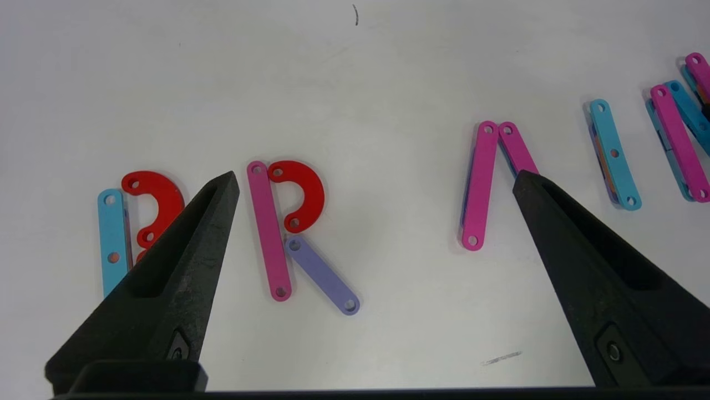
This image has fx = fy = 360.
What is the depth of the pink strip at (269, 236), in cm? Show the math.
Real span ≈ 13.1 cm
Edges: (255, 161), (282, 300)
Span in pixels = √((282 - 255)² + (300 - 161)²) = 142 px
Depth = focal length × real span / span in pixels = 360 × 13.1 / 142 = 33.2 cm
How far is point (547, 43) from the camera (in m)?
0.411
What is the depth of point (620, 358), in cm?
7.7
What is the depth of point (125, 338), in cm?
6.7
